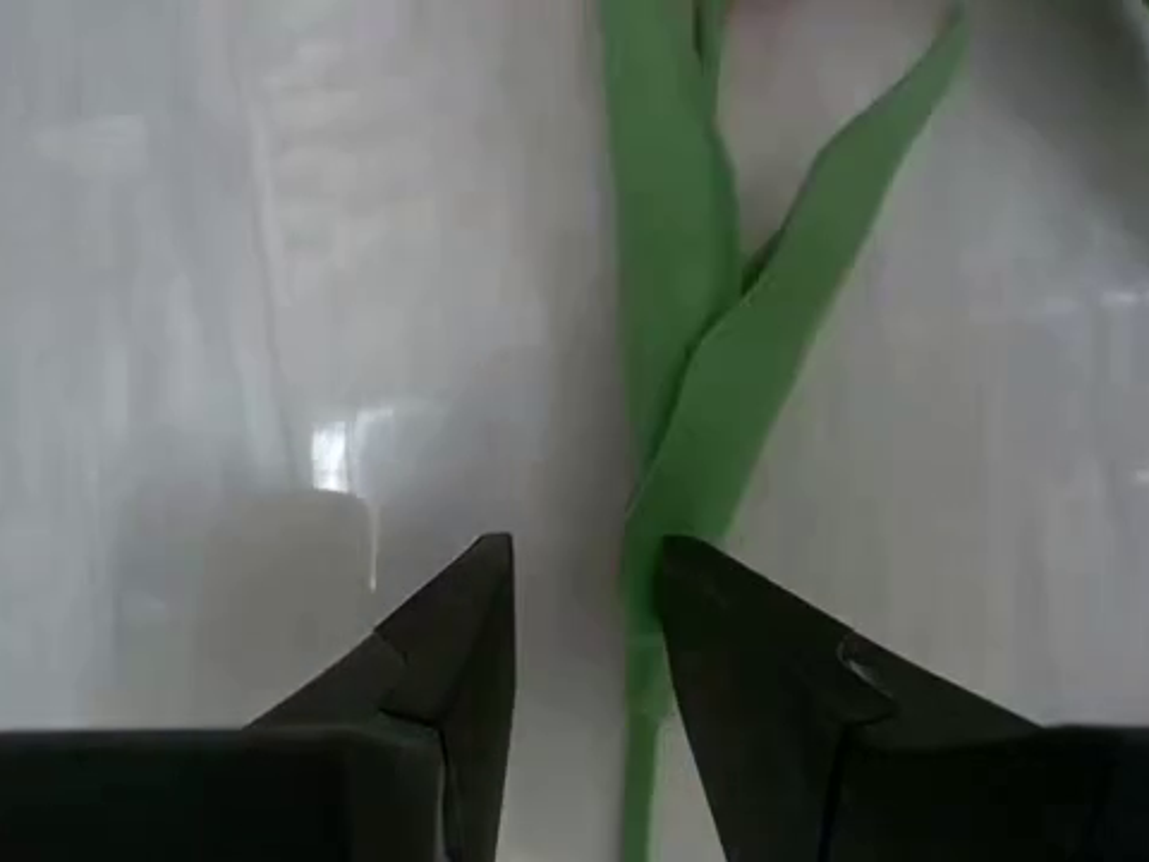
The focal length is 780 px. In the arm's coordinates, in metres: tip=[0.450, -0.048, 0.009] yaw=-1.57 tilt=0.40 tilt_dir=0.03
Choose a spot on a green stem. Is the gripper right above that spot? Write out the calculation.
Green stem: at (642, 724)
Spot straight below the gripper: (583, 563)
Offset right in the image ~ 0.009 m
Offset up in the image ~ -0.026 m
Image right, in the arm's axes = (cos(yaw), sin(yaw)) = (cos(-1.57), sin(-1.57)) = (0.001, -1.000)
Image up, in the arm's axes = (-sin(yaw), cos(yaw)) = (1.000, 0.001)
Move = offset right * image right + offset up * image up = 0.009 * (0.001, -1.000) + (-0.026) * (1.000, 0.001) = (-0.026, -0.009) m
New position = tip + move = (0.450, -0.048) + (-0.026, -0.009) = (0.424, -0.057) m
Length of the move = sqrt((-0.026)**2 + (-0.009)**2) = 0.028 m
Lined up (within 0.02 m)? 0.028 >= 0.02, so no
